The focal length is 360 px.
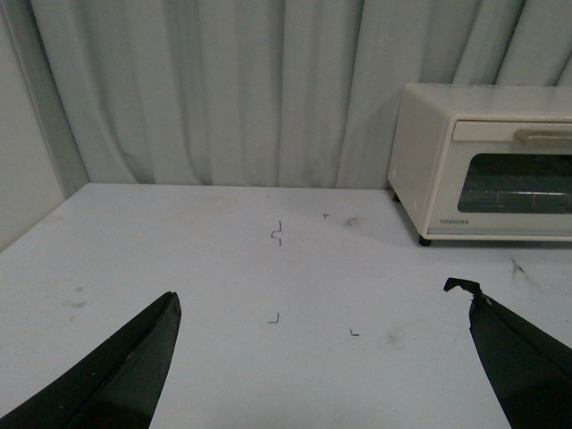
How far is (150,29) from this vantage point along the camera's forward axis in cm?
54.1

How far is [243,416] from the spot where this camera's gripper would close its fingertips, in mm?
275

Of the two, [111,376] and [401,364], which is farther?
[401,364]

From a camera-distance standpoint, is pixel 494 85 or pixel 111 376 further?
pixel 494 85

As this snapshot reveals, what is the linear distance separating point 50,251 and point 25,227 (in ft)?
0.23

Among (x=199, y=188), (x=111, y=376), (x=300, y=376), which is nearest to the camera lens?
(x=111, y=376)

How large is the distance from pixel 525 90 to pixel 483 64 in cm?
7.9

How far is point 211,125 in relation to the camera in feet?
2.07

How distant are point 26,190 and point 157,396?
603 mm

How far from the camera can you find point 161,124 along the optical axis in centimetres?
62.6

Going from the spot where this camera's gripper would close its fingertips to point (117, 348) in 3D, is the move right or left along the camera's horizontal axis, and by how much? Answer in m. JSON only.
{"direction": "left", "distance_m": 0.045}

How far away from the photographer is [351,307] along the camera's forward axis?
44.0 cm

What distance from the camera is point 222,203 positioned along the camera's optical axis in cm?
63.8

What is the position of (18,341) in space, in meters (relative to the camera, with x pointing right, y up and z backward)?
(-0.294, -0.134, -0.389)

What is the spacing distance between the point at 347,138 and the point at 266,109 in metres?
0.15

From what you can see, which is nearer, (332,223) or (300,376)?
(300,376)

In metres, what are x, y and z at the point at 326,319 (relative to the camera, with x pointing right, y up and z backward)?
(0.048, -0.118, -0.422)

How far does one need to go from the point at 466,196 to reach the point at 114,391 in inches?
19.63

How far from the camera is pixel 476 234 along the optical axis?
513 mm

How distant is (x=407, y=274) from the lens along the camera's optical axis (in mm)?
490

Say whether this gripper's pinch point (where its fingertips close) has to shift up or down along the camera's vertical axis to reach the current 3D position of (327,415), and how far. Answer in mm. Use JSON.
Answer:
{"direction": "down", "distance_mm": 158}

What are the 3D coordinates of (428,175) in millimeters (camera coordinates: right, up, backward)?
(193, 60, -481)

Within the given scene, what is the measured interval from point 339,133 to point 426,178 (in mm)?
202

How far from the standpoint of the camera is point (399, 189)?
60.2 cm

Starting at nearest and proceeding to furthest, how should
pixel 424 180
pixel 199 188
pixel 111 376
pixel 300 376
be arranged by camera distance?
pixel 111 376 → pixel 300 376 → pixel 424 180 → pixel 199 188

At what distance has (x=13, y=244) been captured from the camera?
540 millimetres

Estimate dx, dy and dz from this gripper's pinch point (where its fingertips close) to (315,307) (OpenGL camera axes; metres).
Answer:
(0.028, -0.087, -0.337)
